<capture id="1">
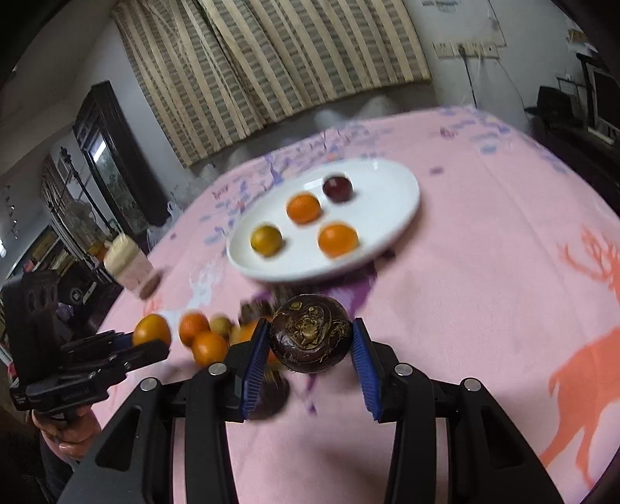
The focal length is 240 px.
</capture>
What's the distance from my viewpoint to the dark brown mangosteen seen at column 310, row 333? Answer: 4.2 inches
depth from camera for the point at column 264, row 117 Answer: 37.1 inches
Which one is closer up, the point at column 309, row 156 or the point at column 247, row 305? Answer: The point at column 247, row 305
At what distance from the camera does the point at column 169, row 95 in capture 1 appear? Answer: 35.8 inches
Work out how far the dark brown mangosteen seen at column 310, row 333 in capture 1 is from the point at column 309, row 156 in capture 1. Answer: 21.1 inches
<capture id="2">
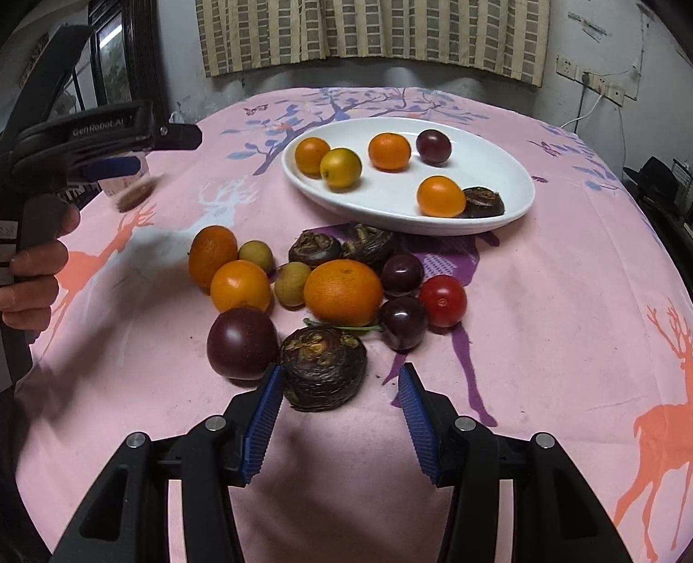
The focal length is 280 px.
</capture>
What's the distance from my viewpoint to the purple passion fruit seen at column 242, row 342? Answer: 4.9 inches
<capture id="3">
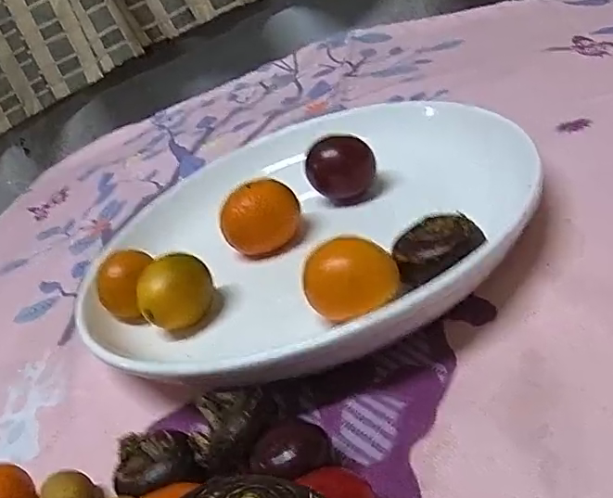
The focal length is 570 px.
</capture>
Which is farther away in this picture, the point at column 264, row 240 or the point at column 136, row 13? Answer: The point at column 136, row 13
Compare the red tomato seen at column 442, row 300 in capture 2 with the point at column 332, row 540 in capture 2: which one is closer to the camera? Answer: The point at column 332, row 540 in capture 2
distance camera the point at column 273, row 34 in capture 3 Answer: 45.0 inches
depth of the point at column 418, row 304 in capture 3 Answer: 7.6 inches
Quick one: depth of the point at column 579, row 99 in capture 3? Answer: 14.4 inches
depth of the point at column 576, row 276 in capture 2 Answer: 7.0 inches
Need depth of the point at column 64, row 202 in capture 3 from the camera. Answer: 25.0 inches
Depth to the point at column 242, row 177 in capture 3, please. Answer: 16.0 inches
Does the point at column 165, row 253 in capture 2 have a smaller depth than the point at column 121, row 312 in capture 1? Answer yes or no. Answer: Yes
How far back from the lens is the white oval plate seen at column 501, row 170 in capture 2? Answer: 10.7 inches
